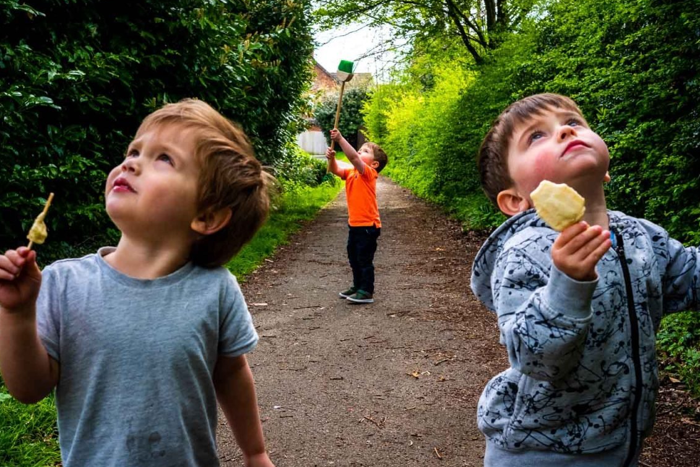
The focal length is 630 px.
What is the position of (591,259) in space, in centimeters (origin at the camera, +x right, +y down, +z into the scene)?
(50, 5, 132)

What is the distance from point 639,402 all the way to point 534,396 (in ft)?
0.84

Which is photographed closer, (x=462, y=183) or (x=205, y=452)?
(x=205, y=452)

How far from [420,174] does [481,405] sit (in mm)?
20011

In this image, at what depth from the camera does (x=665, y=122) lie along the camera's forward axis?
518 cm

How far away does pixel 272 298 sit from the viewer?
714 centimetres

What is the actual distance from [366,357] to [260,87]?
22.6ft

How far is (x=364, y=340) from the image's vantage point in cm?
565

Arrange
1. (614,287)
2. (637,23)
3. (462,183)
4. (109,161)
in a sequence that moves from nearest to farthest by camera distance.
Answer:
1. (614,287)
2. (637,23)
3. (109,161)
4. (462,183)

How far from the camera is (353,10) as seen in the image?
49.6 feet

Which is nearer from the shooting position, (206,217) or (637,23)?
(206,217)

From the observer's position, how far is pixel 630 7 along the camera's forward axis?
580 centimetres

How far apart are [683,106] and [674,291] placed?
390 centimetres

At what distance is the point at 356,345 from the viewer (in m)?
5.53

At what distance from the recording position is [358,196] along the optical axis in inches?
272

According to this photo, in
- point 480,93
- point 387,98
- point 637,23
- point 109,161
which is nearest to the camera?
point 637,23

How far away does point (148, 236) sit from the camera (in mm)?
1676

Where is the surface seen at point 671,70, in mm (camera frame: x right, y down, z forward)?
(2504, -1267, 4966)

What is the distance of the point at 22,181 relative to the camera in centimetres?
567

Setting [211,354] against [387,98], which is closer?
[211,354]

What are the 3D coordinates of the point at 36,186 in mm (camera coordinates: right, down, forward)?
(-2977, -449, 5967)

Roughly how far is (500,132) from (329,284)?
6.21m

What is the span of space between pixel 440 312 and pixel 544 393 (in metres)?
5.08
